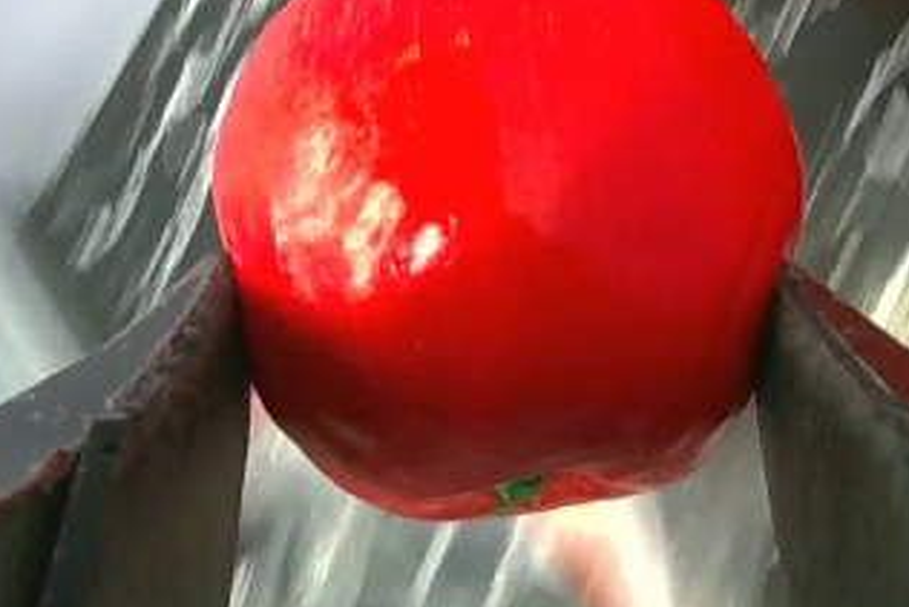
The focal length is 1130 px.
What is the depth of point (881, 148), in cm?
38.7
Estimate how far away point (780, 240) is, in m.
0.13
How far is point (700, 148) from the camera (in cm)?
12.0
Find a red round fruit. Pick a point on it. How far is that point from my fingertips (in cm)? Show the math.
Where the fingertips would meet: pixel (515, 286), depth: about 14.9 cm
Red round fruit: pixel (507, 176), depth: about 11.3 cm
Forward = object depth - fingertip depth = 11.3 - 14.9 = -3.6 cm
Right of the fingertips: about 0.0 cm
Down from the fingertips: about -1.6 cm
Straight-line distance = sqrt(forward^2 + right^2 + down^2) = sqrt((-3.6)^2 + 0.0^2 + (-1.6)^2) = 3.9 cm
